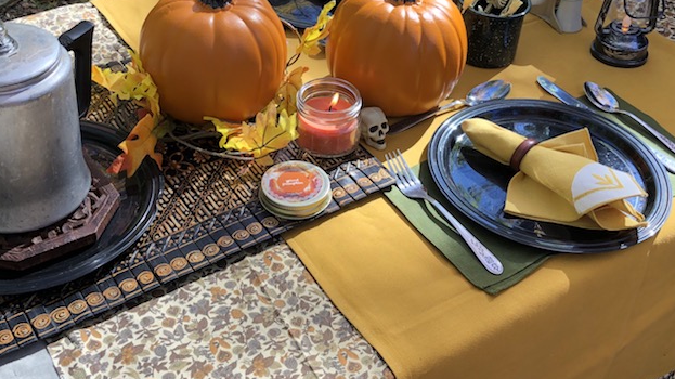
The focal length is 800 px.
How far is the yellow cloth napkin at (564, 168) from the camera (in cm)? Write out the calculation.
Opposite edges: (461, 122), (645, 225)
True size across the view ≈ 30.5 cm
Apparent size = √((645 - 461)² + (225 - 122)²) = 211 px
Depth = focal length × true size / apparent size = 800 × 30.5 / 211 = 115.6 cm
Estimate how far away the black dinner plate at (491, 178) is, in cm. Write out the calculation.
Opposite edges: (428, 145), (671, 210)
True size across the view ≈ 39.6 cm
Apparent size = √((671 - 428)² + (210 - 145)²) = 252 px
Depth = focal length × true size / apparent size = 800 × 39.6 / 252 = 125.7 cm
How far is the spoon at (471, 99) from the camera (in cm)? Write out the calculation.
Opposite edges: (389, 124), (511, 84)
True size across the view ≈ 22.9 cm
Apparent size = √((511 - 389)² + (124 - 84)²) = 128 px
Depth = focal length × true size / apparent size = 800 × 22.9 / 128 = 143.1 cm
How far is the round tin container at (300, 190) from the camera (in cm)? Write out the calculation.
Opposite edges: (259, 190), (332, 190)
True size across the view ≈ 10.8 cm
Apparent size = 332 - 259 = 73 px
Depth = focal length × true size / apparent size = 800 × 10.8 / 73 = 118.4 cm
